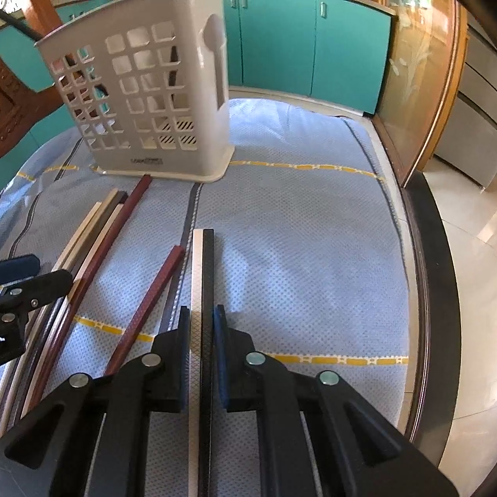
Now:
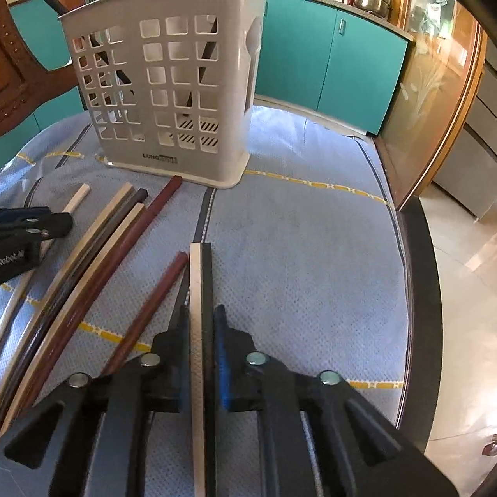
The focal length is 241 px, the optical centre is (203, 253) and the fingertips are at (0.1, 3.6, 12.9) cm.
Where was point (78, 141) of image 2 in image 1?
[72, 155]
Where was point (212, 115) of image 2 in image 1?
[186, 114]
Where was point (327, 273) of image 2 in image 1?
[320, 253]
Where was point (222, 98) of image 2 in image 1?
[192, 97]
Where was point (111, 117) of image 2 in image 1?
[98, 128]
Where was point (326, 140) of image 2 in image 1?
[311, 123]
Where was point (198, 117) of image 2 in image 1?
[173, 118]
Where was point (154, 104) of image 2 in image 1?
[132, 112]
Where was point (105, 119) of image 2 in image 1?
[93, 131]
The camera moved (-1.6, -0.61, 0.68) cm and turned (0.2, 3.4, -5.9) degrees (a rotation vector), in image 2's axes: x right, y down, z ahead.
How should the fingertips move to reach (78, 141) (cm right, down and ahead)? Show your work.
Match in image 1: (72, 155)
Lens distortion: too large to triangulate
Depth: about 22.8 cm
Right of the camera: about -14.4 cm
Down from the camera: about -12.8 cm
From the fingertips = (right, down, depth) - fingertips = (-14.4, -12.8, 22.8) - (0.1, 3.6, 12.9) = (-14.5, -16.4, 9.9) cm
Would closing now pinch that exact spot? no
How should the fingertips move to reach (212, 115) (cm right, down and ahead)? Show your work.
Match in image 1: (186, 114)
Lens distortion: significant, but it mostly cancels in the depth
With the camera's turn undone = (186, 114) rotated by (-0.2, -3.4, 5.9) degrees = (186, 113)
Shift in x = 186 - 212 = -26 px
Pixels from centre = 186 - 203 = -17 px
Depth = (focal length * move right - pixels from centre * move ahead) / shift = (241 * (-1.6) - (-17) * 0.68) / (-26) = (-385.6 - (-11.56)) / (-26) = -374.04 / (-26) = 14.4 cm
Right of the camera: about 0.6 cm
Down from the camera: about -9.3 cm
From the fingertips = (right, down, depth) - fingertips = (0.6, -9.3, 14.4) - (0.1, 3.6, 12.9) = (0.5, -12.9, 1.5) cm
Would closing now pinch that exact spot? no
